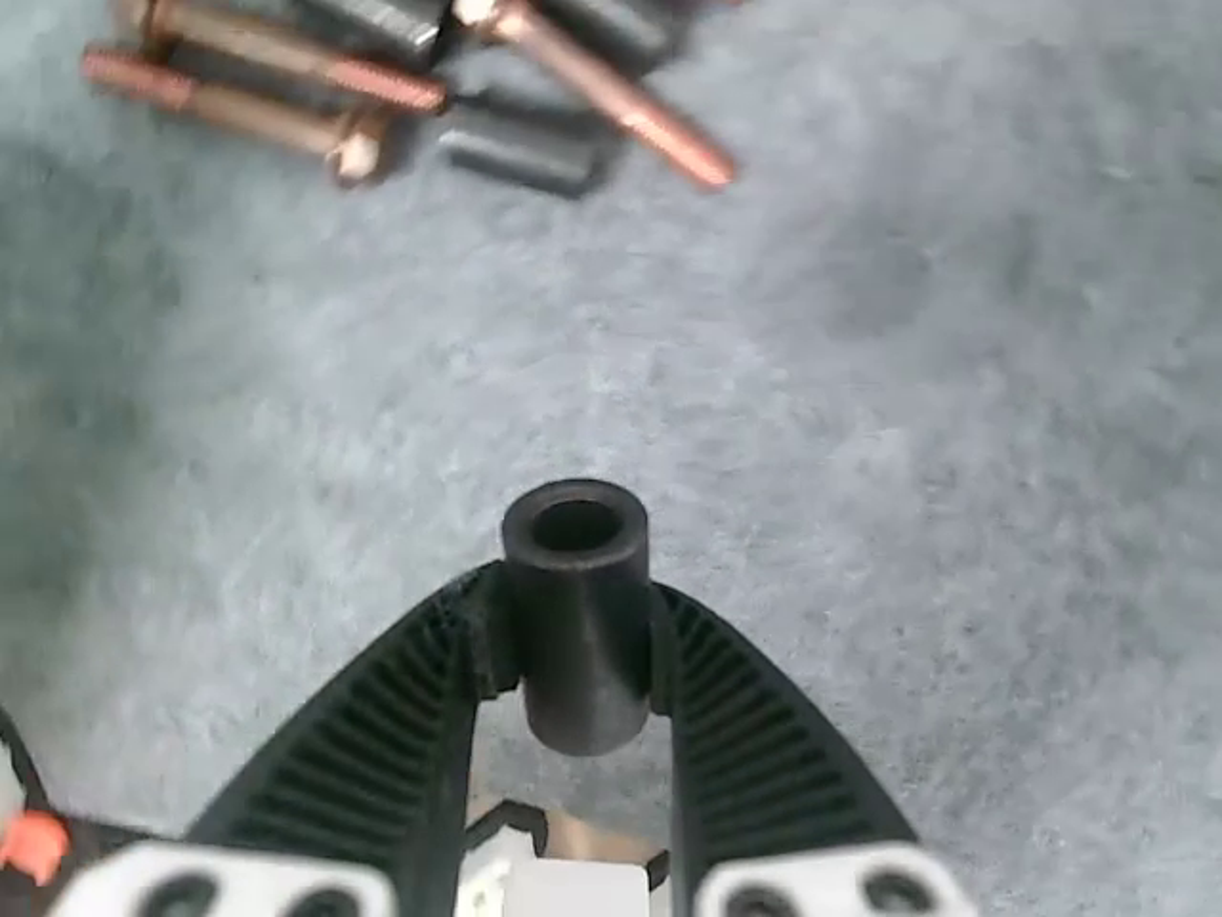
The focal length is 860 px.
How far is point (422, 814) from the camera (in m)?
0.086
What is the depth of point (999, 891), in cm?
28.0
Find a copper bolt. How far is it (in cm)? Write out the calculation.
Location: (350, 142)
Endpoints: (94, 83), (383, 153)
Size in pixels = √((383 - 94)² + (153 - 83)²) = 297 px
Physical size ≈ 7.4 cm
Depth = focal length × physical size / size in pixels = 860 × 7.4 / 297 = 21.4 cm
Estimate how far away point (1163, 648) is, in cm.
25.6
